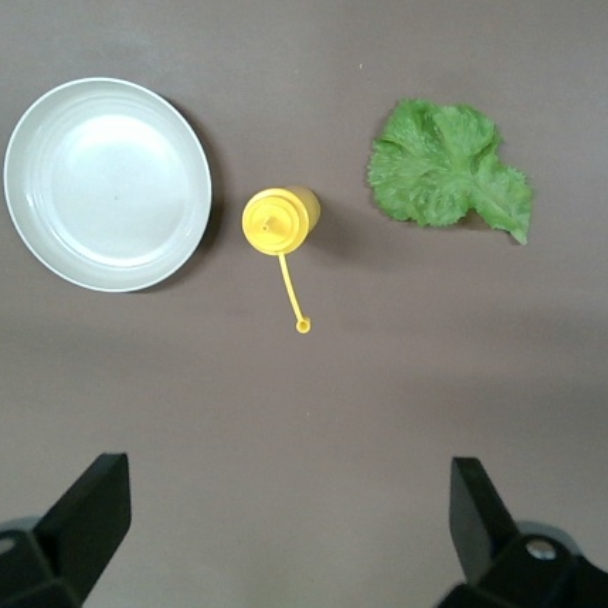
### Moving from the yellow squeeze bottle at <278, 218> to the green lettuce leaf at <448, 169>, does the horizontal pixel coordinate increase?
yes

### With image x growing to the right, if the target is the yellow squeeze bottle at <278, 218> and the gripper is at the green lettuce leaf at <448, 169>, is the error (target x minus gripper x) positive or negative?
negative

